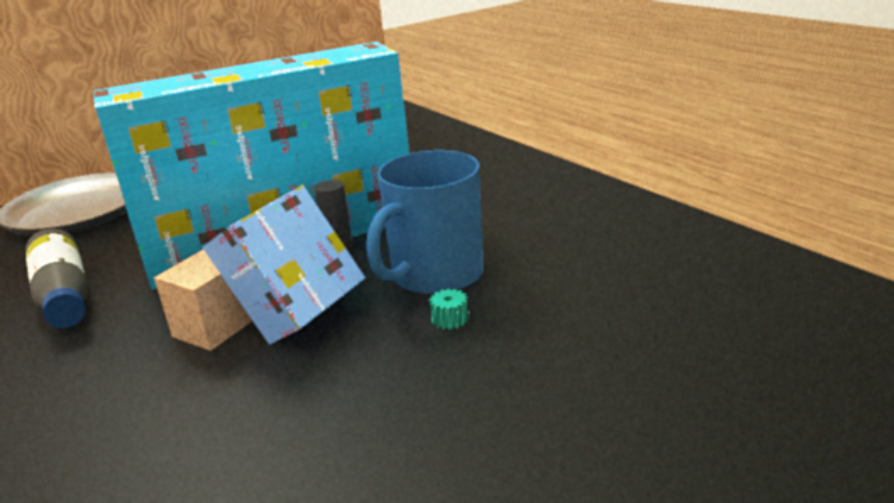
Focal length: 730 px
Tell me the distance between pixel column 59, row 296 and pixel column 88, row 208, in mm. 274
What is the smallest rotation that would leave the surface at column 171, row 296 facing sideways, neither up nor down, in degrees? 0
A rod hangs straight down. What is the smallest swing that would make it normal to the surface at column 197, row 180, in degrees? 90
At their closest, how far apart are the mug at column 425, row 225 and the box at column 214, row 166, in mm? 62
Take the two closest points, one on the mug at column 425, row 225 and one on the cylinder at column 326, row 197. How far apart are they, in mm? 52
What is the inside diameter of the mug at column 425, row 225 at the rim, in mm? 80
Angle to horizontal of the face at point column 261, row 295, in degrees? 90
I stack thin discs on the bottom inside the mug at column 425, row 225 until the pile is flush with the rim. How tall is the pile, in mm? 93
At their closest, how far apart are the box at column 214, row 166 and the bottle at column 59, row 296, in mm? 47
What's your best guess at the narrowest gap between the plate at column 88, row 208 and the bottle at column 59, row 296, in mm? 63
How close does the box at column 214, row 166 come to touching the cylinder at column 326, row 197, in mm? 6
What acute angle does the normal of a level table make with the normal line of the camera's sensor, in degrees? 62
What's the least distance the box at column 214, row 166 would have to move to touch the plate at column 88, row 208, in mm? 111
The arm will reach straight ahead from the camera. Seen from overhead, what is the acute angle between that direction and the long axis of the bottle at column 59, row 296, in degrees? 28
